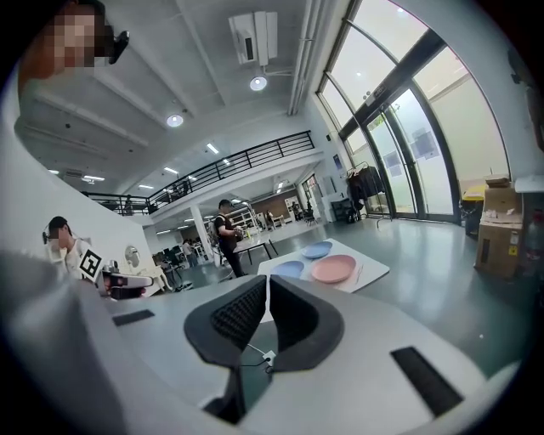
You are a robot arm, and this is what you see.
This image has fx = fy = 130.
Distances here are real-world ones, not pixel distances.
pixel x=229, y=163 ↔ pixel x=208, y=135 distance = 1.65 m
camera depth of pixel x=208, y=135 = 4.59 m
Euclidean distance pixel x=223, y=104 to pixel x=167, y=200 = 4.80 m
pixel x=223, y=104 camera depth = 4.15 m
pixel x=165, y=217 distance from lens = 4.63 m
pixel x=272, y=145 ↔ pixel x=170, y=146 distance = 4.57 m
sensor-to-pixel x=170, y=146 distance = 4.51 m
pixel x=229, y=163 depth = 4.72 m
